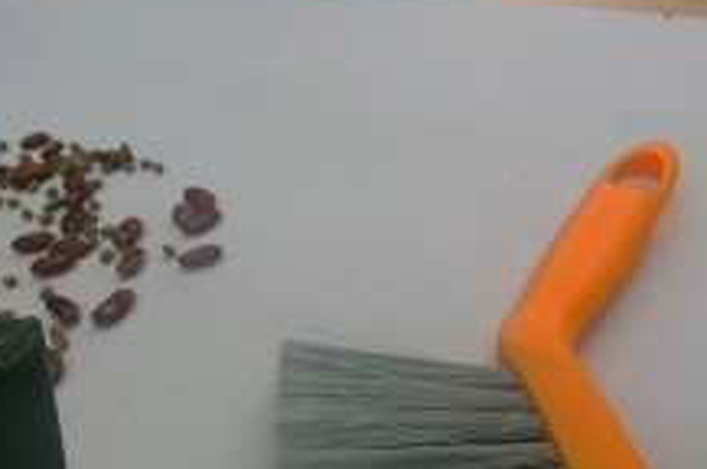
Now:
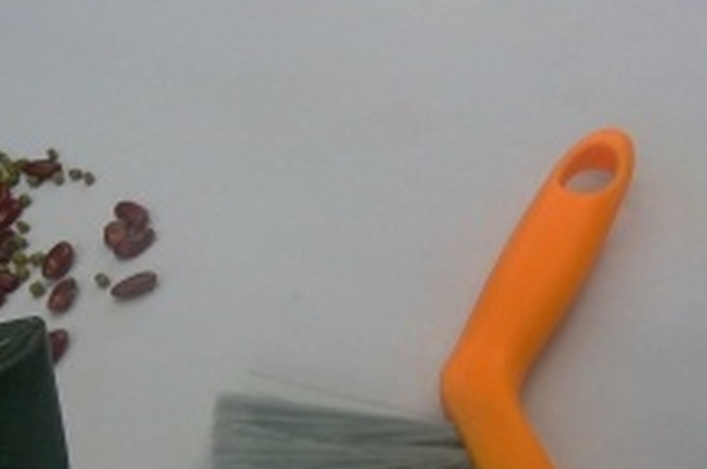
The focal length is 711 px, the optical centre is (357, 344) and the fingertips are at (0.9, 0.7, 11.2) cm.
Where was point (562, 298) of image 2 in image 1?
[613, 276]
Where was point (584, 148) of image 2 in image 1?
[634, 153]
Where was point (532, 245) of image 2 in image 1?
[586, 228]
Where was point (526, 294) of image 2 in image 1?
[580, 267]
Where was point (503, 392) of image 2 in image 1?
[558, 344]
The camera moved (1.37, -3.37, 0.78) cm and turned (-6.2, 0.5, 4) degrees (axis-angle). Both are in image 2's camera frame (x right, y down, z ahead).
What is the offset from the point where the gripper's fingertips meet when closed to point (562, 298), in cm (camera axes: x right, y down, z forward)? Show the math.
Match in image 1: (613, 276)
Lens distortion: small
Without the rotation = (613, 276) rotated by (6.2, -0.5, -4) degrees = (602, 180)
Parallax in y = 180 - 298 = -118 px
Pixels from centre = 180 - 344 = -164 px
Depth = (focal length × move down - pixels from centre × move ahead) / parallax = (711 × (-3.37) - (-164) × 0.78) / (-118) = (-2396.07 - (-127.92)) / (-118) = -2268.15 / (-118) = 19.2 cm
Right of the camera = (x - centre x) × depth / focal length = (562 - 357) × 19.2 / 711 = 5.5 cm
Down from the camera = (y - centre y) × depth / focal length = (298 - 344) × 19.2 / 711 = -1.2 cm
From the fingertips = (right, down, depth) - fingertips = (5.5, -1.2, 19.2) - (0.9, 0.7, 11.2) = (4.6, -1.9, 8.0) cm
Between the fingers? no
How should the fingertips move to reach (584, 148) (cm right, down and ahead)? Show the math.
Match in image 1: (634, 153)
Lens distortion: small
Without the rotation = (634, 153) rotated by (6.2, -0.5, -4) degrees = (620, 49)
Parallax in y = 49 - 148 = -99 px
Pixels from centre = 49 - 344 = -295 px
Depth = (focal length × move down - pixels from centre × move ahead) / parallax = (711 × (-3.37) - (-295) × 0.78) / (-99) = (-2396.07 - (-230.1)) / (-99) = -2165.97 / (-99) = 21.9 cm
Right of the camera = (x - centre x) × depth / focal length = (584 - 357) × 21.9 / 711 = 7.0 cm
Down from the camera = (y - centre y) × depth / focal length = (148 - 344) × 21.9 / 711 = -6.0 cm
From the fingertips = (right, down, depth) - fingertips = (7.0, -6.0, 21.9) - (0.9, 0.7, 11.2) = (6.1, -6.7, 10.7) cm
Between the fingers? no
